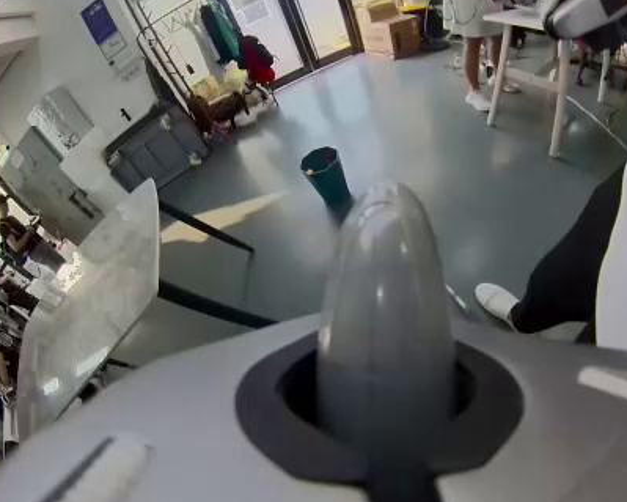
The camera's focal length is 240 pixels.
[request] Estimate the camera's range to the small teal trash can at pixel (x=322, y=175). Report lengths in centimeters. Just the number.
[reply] 113.0
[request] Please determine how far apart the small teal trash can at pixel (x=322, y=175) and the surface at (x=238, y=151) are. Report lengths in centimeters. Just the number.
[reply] 142.7
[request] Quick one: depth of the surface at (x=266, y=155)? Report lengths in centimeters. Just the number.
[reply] 192.8
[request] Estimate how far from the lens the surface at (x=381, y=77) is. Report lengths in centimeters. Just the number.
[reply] 193.6
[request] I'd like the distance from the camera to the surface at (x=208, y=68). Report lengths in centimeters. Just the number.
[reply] 196.1
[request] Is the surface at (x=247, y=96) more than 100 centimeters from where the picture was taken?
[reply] Yes
